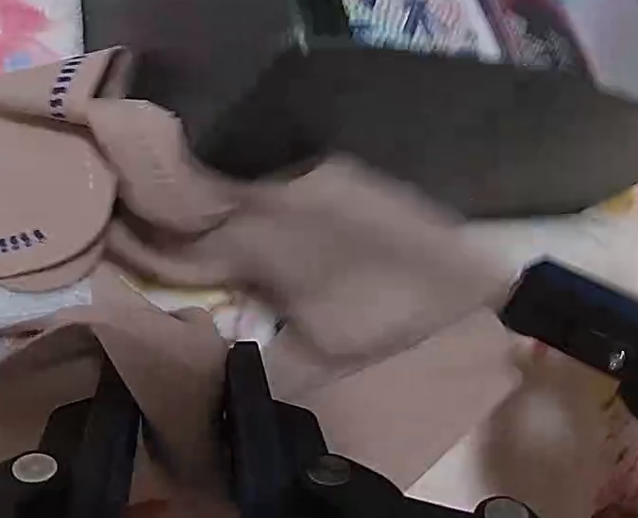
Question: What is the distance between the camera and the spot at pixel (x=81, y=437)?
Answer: 0.09m.

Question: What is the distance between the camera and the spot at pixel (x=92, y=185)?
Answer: 0.14m.

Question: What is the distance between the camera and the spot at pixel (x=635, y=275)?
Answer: 0.32m.

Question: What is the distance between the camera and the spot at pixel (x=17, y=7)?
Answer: 0.16m.

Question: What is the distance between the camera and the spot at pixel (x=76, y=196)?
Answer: 0.14m.

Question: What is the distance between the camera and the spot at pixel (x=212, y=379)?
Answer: 0.12m.

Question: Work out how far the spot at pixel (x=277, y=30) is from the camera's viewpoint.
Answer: 0.10m.

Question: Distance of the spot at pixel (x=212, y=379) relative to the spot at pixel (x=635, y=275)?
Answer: 0.30m.

